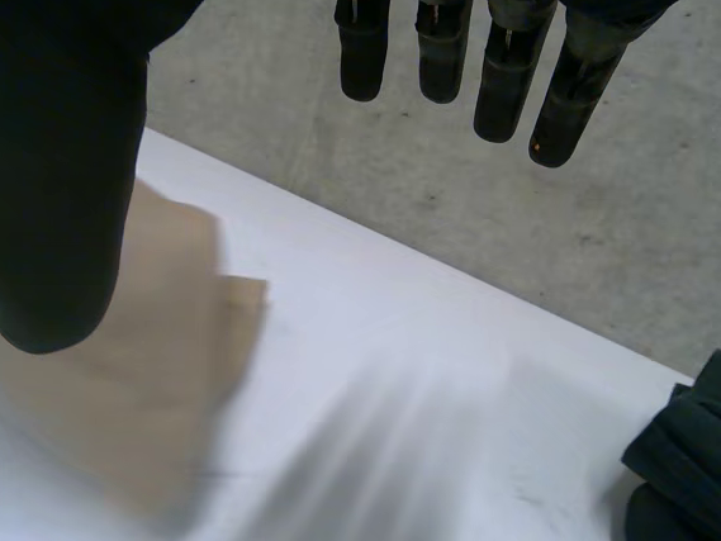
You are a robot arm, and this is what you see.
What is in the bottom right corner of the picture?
Dark, folded-looking fabric
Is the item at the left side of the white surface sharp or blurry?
Blurry
what is distance of the dark folded garment @ (689, 484) to the camera
27.3 centimeters
In this photo, does pixel (417, 501) lie less than 13 centimeters from the point the shot was taken from?
no
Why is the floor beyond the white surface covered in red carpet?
The floor isn't red carpet; it is bare grey and looks like concrete.
